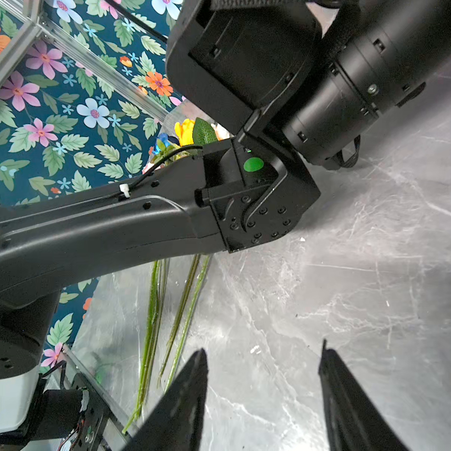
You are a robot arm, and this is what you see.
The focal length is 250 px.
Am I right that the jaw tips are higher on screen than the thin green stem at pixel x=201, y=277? no
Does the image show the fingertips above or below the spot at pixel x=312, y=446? above
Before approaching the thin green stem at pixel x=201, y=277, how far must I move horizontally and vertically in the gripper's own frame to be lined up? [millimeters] left by 82; down by 145
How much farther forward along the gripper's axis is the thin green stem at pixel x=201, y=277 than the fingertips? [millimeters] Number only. 226
